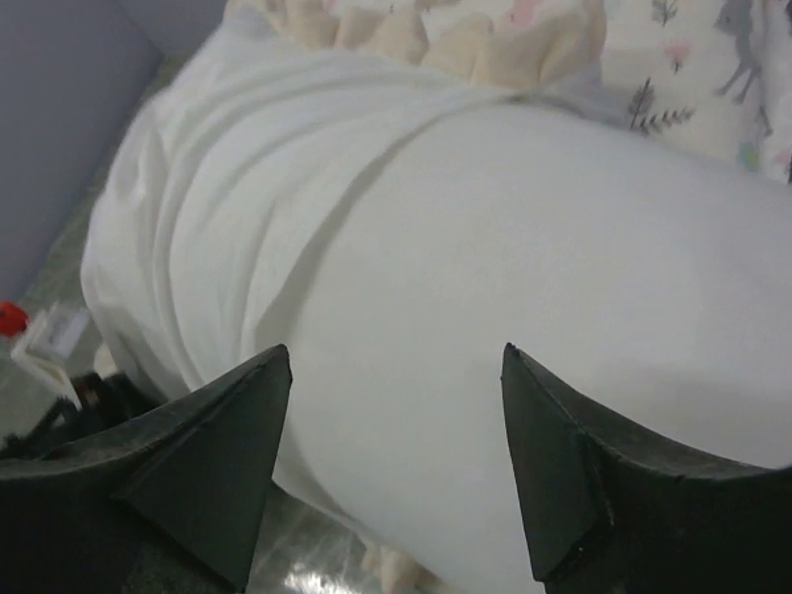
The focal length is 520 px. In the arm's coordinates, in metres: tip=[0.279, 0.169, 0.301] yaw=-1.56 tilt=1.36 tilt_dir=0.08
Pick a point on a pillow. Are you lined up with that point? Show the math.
Pillow: pixel (684, 53)
Spot straight below the gripper: (471, 427)
Gap right in the picture ≈ 0.156 m
Gap up in the picture ≈ 0.294 m
Picture right, in the arm's axes = (cos(yaw), sin(yaw)) = (cos(-1.56), sin(-1.56)) = (0.011, -1.000)
Picture up, in the arm's axes = (-sin(yaw), cos(yaw)) = (1.000, 0.011)
Move = gap right × picture right + gap up × picture up = 0.156 × (0.011, -1.000) + 0.294 × (1.000, 0.011) = (0.296, -0.153) m
New position = tip + move = (0.279, 0.169) + (0.296, -0.153) = (0.575, 0.016) m
Length of the move = √(0.296² + (-0.153)²) = 0.333 m
Lined up (within 0.02 m)? 0.333 ≥ 0.02, so no
